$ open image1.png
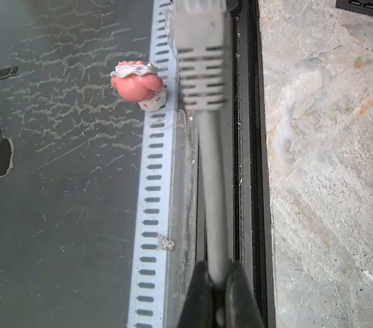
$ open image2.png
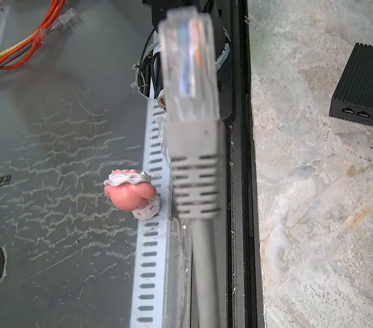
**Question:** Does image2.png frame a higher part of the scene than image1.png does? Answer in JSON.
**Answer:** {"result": "yes"}

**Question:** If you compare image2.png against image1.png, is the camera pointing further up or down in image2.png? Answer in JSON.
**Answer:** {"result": "up"}

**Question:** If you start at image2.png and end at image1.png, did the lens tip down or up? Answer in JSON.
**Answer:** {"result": "down"}

